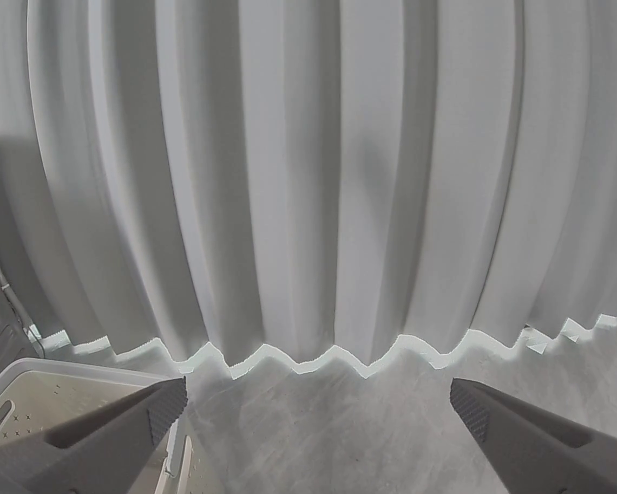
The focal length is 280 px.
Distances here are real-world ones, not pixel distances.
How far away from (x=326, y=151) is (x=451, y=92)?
307 mm

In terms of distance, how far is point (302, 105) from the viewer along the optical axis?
0.507 metres

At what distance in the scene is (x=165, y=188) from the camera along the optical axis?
619 millimetres

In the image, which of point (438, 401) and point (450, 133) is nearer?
point (450, 133)

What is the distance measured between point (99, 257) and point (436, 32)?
1.004 metres

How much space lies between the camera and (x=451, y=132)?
55.5 centimetres

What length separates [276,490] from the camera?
0.482 m

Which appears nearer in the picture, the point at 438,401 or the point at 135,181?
the point at 135,181

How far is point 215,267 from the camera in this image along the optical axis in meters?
0.645

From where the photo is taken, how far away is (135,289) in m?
0.772

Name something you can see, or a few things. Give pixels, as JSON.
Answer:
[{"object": "basket", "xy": [64, 388]}]

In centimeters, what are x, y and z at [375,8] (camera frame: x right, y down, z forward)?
(12.4, -44.6, 42.1)

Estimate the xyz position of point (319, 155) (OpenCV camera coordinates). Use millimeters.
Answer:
(22, -190, 567)

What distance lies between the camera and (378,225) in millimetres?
603

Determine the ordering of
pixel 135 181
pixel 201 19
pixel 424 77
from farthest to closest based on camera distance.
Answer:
pixel 135 181, pixel 424 77, pixel 201 19

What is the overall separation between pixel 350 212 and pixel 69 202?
71.1 centimetres

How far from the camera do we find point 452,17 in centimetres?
44.6

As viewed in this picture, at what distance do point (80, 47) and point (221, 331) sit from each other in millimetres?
817
